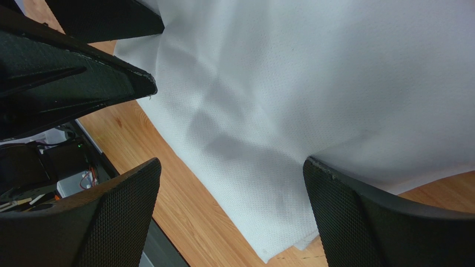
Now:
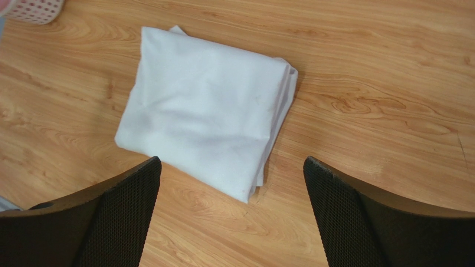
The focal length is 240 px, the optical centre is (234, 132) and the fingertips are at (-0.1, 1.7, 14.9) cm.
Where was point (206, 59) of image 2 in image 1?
out of view
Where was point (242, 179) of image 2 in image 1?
[269, 237]
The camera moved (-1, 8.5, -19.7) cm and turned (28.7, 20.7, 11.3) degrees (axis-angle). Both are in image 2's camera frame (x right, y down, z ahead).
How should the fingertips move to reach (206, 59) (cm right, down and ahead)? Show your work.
Match in image 1: out of view, so can't triangulate
Depth: about 31.9 cm
Right of the camera = (x - centre x) * depth / focal length = (206 - 234) * 31.9 / 240 = -3.7 cm
Down from the camera = (y - centre y) * depth / focal length = (59 - 132) * 31.9 / 240 = -9.7 cm
From the fingertips = (right, down, depth) - fingertips = (-3.7, -9.7, 31.9) - (-0.1, 1.7, 14.9) = (-3.6, -11.4, 17.0) cm
Is that point where the fingertips would close? no
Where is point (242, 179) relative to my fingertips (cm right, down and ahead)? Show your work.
Match in image 1: (269, 237)
Lens distortion: small
Corrected for the turn = (269, 237) rotated by (-28.7, -20.7, -11.3) degrees = (221, 435)
Shift in y = 435 - 179 = 256 px
Pixels from centre = 435 - 132 = 303 px
Depth = (focal length * move down - pixels from centre * move ahead) / shift = (240 * 8.5 - 303 * (-19.7)) / 256 = (2040 - (-5969.1)) / 256 = 8009.1 / 256 = 31.3 cm
Right of the camera = (x - centre x) * depth / focal length = (242 - 234) * 31.3 / 240 = 1.0 cm
Down from the camera = (y - centre y) * depth / focal length = (179 - 132) * 31.3 / 240 = 6.1 cm
From the fingertips = (right, down, depth) - fingertips = (1.0, 6.1, 31.3) - (-0.1, 1.7, 14.9) = (1.1, 4.4, 16.4) cm
Is that point where the fingertips would close? no
